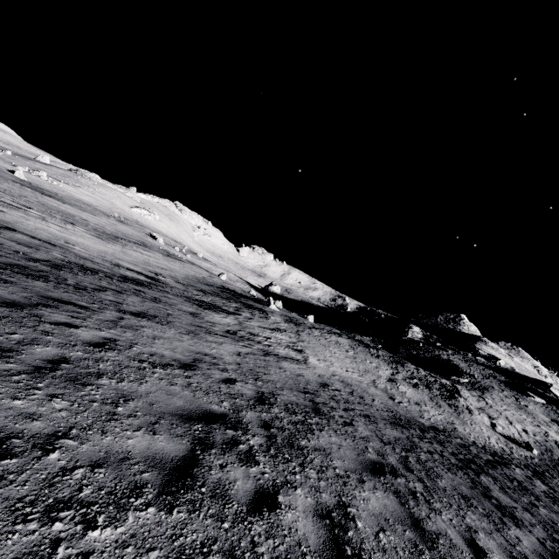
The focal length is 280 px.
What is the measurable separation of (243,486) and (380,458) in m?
4.75

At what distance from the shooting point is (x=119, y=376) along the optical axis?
5.29 m

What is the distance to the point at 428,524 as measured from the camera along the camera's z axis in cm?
493

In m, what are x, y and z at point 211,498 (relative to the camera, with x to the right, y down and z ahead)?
(-0.81, 2.63, 3.36)

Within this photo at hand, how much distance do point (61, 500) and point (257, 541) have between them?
1999 millimetres

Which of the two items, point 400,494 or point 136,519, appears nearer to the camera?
point 136,519

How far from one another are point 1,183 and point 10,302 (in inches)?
1334

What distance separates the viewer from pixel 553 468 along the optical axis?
17297mm

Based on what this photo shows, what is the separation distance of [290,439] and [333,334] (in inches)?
961

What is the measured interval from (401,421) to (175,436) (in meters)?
11.6

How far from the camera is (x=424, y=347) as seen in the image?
47.8 metres

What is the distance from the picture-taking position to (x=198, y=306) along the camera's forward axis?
18.0 meters

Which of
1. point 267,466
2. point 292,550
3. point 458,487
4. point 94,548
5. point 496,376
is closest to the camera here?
point 94,548

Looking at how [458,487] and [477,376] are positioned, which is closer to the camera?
[458,487]

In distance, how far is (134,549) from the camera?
241 centimetres

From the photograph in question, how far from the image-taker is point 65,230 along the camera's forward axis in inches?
869

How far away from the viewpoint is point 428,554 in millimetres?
4109

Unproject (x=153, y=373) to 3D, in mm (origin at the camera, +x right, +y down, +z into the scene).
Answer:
(-2741, 2039, 6070)

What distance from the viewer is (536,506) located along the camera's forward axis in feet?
28.4

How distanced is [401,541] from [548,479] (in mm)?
17248

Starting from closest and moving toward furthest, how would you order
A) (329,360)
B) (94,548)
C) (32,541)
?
(32,541) < (94,548) < (329,360)

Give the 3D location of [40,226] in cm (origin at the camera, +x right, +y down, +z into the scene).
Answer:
(-1611, -356, 1884)

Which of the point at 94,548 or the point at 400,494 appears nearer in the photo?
the point at 94,548
